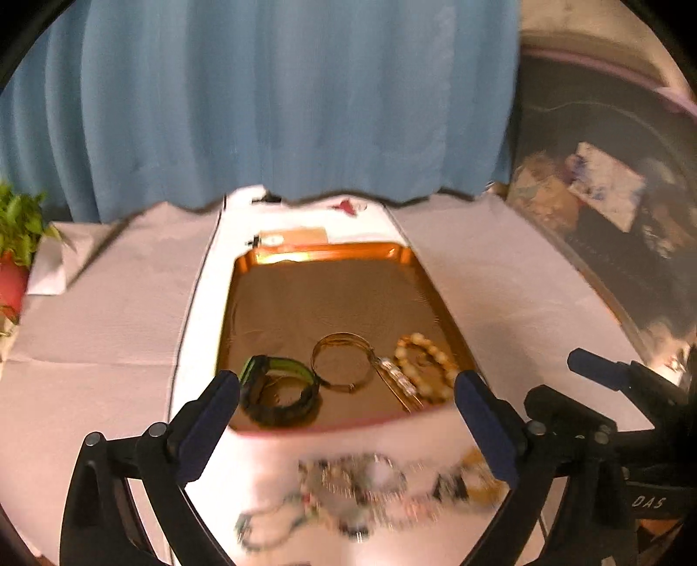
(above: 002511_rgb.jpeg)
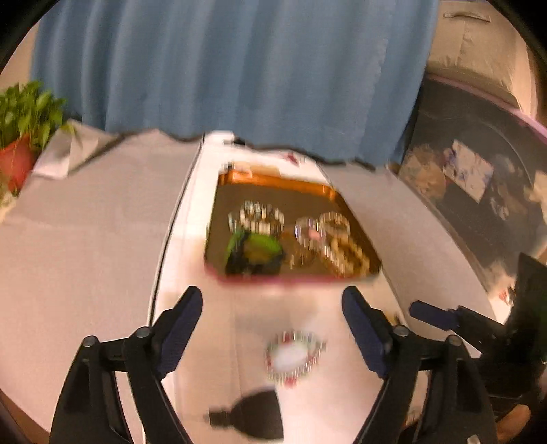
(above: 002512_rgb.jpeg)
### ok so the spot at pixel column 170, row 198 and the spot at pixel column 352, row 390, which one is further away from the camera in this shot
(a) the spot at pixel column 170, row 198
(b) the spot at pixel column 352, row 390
(a)

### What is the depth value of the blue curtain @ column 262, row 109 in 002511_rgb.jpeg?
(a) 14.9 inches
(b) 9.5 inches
(a)

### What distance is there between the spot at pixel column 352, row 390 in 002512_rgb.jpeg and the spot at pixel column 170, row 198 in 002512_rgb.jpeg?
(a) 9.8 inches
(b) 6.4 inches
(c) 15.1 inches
(c)

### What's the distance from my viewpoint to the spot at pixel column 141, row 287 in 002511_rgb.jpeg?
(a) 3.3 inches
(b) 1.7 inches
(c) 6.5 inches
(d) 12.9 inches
(d)

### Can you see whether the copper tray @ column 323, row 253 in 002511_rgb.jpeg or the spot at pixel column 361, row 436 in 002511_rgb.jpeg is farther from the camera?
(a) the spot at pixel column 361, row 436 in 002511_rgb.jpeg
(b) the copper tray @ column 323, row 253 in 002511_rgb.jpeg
(b)

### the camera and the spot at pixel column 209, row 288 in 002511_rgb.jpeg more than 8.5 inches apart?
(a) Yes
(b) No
(a)

